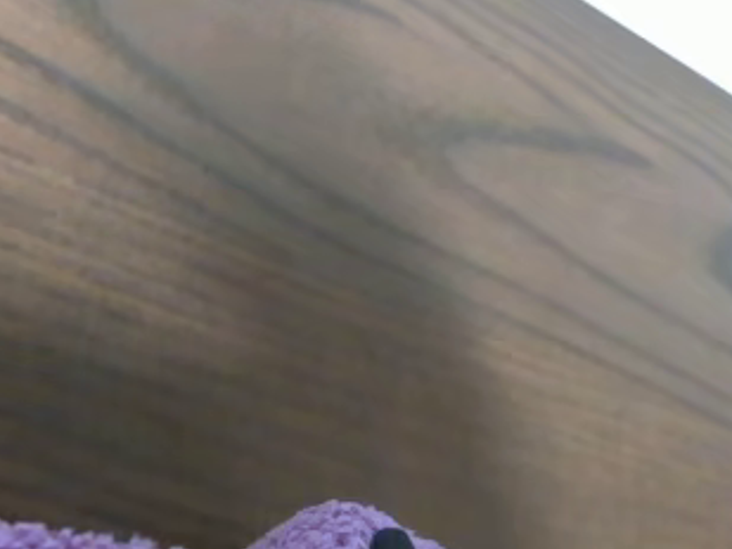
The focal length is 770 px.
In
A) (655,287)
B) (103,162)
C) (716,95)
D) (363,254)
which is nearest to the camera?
(103,162)

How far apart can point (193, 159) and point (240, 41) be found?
0.043 m

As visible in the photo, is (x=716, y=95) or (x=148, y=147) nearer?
(x=148, y=147)

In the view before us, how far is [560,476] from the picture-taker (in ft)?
0.703

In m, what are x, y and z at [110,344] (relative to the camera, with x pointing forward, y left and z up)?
(0.167, 0.056, -0.015)

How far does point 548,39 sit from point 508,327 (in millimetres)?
124

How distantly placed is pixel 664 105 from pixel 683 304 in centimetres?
8.9

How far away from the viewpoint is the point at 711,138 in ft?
1.048

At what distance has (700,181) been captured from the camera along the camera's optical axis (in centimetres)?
30.4

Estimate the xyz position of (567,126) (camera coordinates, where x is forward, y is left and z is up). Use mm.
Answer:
(275, -71, 52)

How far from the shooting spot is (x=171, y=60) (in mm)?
203

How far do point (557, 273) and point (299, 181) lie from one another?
0.295 feet

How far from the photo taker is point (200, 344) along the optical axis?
17.7 centimetres

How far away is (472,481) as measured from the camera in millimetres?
200

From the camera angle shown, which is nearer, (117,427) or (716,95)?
(117,427)

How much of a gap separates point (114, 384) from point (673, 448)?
0.564 ft

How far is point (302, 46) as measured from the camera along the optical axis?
22.8cm

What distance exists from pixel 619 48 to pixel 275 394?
215 mm

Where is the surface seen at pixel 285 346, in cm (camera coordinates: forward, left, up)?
(18.8, 2.0, -1.8)

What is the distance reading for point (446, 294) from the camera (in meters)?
0.219

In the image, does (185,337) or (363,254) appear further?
(363,254)

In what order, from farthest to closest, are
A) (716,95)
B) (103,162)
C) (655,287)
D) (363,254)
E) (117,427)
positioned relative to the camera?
(716,95), (655,287), (363,254), (103,162), (117,427)

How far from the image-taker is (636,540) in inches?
8.62
